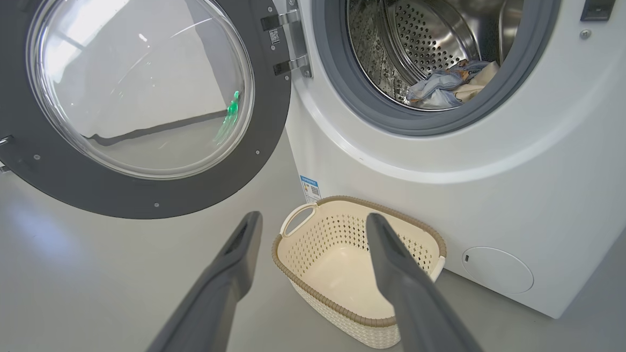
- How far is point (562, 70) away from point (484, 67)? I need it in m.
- 0.205 meters
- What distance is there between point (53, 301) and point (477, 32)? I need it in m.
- 1.199 meters
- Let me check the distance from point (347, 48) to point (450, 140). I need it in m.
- 0.246 meters
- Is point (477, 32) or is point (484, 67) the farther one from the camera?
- point (477, 32)
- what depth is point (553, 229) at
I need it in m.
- 0.336 meters
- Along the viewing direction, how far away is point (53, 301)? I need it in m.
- 0.622 meters
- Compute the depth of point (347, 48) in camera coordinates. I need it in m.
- 0.480 meters
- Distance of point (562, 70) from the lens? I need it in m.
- 0.262 meters
